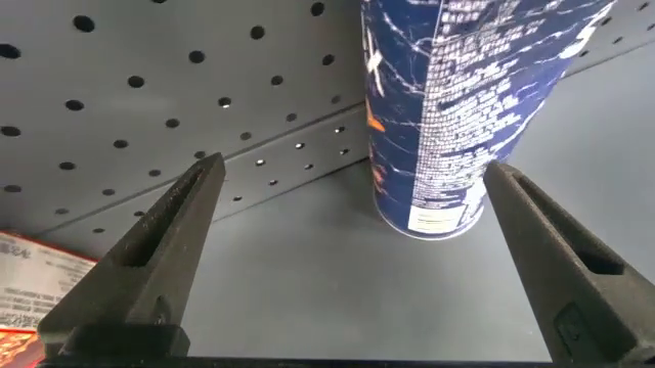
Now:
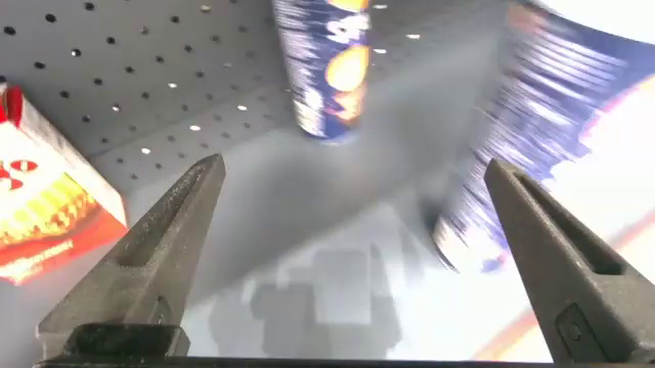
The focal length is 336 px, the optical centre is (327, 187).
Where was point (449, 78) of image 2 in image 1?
out of view
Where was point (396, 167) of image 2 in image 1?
hidden
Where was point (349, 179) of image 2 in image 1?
[487, 307]
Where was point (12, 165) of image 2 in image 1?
out of view
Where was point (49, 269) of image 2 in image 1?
out of view
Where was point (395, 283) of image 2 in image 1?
out of view
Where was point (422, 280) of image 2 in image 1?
out of view
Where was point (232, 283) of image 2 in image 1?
out of view
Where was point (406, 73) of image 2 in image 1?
[600, 74]
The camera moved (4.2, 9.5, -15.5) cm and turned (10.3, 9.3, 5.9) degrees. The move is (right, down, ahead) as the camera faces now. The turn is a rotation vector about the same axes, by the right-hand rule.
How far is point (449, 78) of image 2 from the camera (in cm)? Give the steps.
Same point in image 1: out of view, so can't triangulate
Depth: about 41.9 cm
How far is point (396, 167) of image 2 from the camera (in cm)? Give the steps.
Same point in image 1: hidden, so can't triangulate
Depth: about 33.6 cm
